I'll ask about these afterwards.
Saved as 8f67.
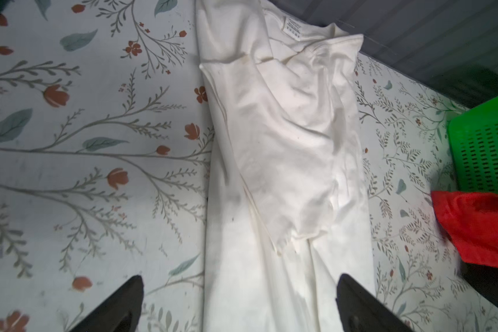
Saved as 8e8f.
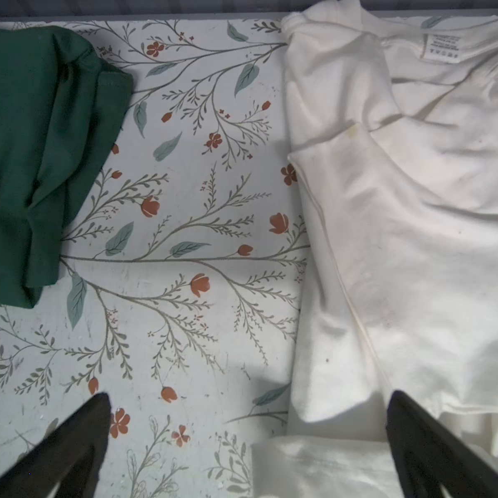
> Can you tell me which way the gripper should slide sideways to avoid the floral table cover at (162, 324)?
right
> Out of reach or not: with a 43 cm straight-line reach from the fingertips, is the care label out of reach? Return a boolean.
false
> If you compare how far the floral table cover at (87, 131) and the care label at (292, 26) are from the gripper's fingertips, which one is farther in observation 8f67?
care label
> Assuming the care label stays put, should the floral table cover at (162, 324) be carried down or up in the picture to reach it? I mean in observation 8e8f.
up
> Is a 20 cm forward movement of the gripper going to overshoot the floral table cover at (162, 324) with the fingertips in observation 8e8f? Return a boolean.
true
